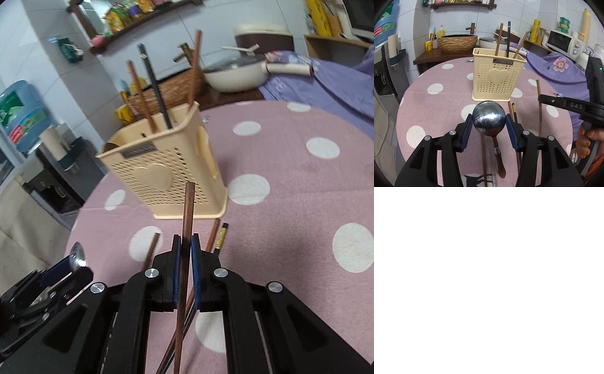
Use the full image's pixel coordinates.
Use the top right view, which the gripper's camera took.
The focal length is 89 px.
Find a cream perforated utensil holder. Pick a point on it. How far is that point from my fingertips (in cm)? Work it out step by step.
Where the fingertips would meet: pixel (488, 115), depth ≈ 13.1 cm
Cream perforated utensil holder: pixel (498, 77), depth ≈ 23.8 cm
Ahead = object depth − fingertip depth = 23.8 − 13.1 = 10.7 cm
Right of the fingertips ≈ 2.6 cm
Down from the fingertips ≈ -7.5 cm
Distance = √(ahead² + right² + down²) = √(10.7² + 2.6² + (-7.5)²) = 13.3 cm
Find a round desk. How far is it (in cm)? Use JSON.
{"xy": [434, 103], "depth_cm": 25.1}
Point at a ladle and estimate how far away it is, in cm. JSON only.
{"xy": [489, 117], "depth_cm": 10.8}
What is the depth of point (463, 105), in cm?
27.0
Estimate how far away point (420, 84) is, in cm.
30.7
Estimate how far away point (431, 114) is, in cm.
21.9
